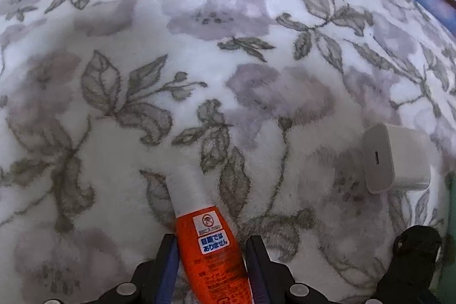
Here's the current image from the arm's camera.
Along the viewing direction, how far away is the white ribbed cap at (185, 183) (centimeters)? The depth is 12.1 centimeters.
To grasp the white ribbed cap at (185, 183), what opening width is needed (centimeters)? Something like 1.8 centimeters.
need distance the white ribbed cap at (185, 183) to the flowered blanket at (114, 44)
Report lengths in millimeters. Approximately 108 millimeters.
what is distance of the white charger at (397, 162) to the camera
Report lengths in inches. Roughly 4.6 inches from the viewpoint.
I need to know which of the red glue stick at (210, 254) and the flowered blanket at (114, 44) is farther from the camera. The more distant is the flowered blanket.
